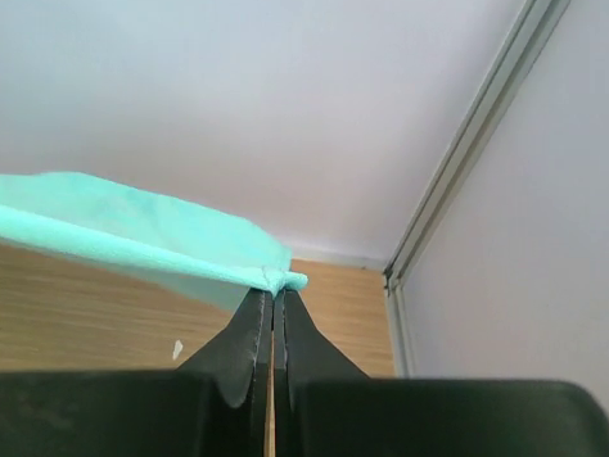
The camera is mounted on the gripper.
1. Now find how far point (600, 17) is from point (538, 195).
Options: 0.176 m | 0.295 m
0.176 m
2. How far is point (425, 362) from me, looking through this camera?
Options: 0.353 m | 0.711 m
0.711 m
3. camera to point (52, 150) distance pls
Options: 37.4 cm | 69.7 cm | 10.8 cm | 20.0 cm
69.7 cm
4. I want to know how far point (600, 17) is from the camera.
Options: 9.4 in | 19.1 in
19.1 in
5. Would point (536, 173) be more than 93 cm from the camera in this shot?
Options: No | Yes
No
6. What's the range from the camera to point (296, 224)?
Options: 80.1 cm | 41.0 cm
80.1 cm
